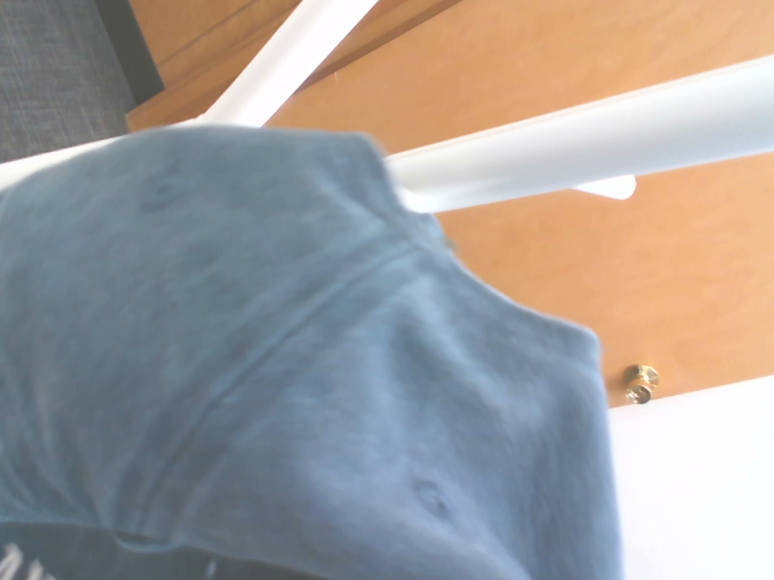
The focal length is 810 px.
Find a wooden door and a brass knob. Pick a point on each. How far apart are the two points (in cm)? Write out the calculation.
Wooden door: at (530, 264), depth ≈ 131.6 cm
Brass knob: at (639, 378), depth ≈ 125.3 cm
Difference across the image ≈ 23.2 cm
Depth difference = 131.6 - 125.3 = 6.3 cm
Distance = √(difference across the image² + depth difference²) = √(23.2² + 6.3²) = 24.0 cm
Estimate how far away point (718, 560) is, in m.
1.152
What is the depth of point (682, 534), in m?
1.183
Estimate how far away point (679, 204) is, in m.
1.172
